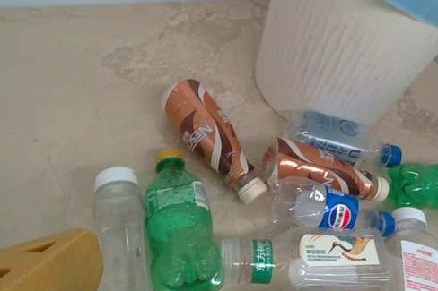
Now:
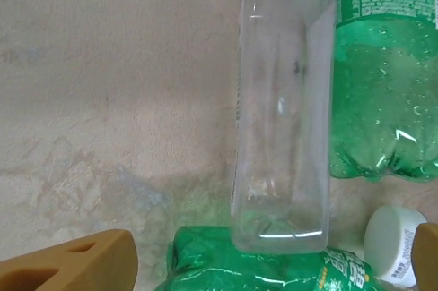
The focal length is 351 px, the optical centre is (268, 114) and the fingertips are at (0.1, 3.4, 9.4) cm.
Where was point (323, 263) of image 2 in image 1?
out of view
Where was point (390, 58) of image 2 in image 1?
[176, 225]
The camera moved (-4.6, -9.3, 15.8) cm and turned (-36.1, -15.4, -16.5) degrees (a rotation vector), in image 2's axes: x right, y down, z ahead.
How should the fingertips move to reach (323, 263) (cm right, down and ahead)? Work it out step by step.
Same point in image 1: out of view, so can't triangulate
Depth by eye ≈ 17.1 cm
Right of the camera = (x - centre x) · depth / focal length = (323 - 268) · 17.1 / 351 = 2.7 cm
Down from the camera = (y - centre y) · depth / focal length = (263 - 114) · 17.1 / 351 = 7.3 cm
From the fingertips = (right, down, depth) - fingertips = (2.7, 7.3, 17.1) - (0.1, 3.4, 9.4) = (2.6, 3.9, 7.7) cm
Between the fingers? no
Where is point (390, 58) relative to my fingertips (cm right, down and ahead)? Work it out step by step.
Same point in image 1: (176, 225)
Lens distortion: small
Corrected for the turn = (176, 225) rotated by (36.1, 15.4, 16.5) degrees = (279, -19)
Disparity in x = 279 - 390 = -111 px
Pixels from centre = 279 - 268 = 11 px
Depth = (focal length · move right - pixels from centre · move ahead) / disparity = (351 · (-4.6) - 11 · 15.8) / (-111) = (-1614.6 - 173.8) / (-111) = -1788.4 / (-111) = 16.1 cm
Right of the camera = (x - centre x) · depth / focal length = (390 - 268) · 16.1 / 351 = 5.6 cm
Down from the camera = (y - centre y) · depth / focal length = (58 - 114) · 16.1 / 351 = -2.6 cm
From the fingertips = (right, down, depth) - fingertips = (5.6, -2.6, 16.1) - (0.1, 3.4, 9.4) = (5.5, -6.0, 6.7) cm
Between the fingers? no
